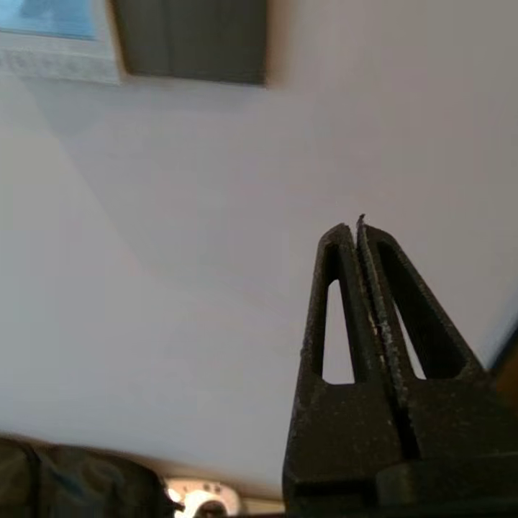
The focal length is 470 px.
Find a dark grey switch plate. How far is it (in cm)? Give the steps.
Pixel: (188, 38)
Edge pixels: (120, 42), (266, 42)
Span in the image = 266 - 120 = 146 px
True span: about 9.6 cm
Distance = focal length * true span / span in the image = 470 * 9.6 / 146 = 30.9 cm
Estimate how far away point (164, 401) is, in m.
0.610
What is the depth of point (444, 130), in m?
0.325
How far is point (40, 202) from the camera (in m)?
0.402
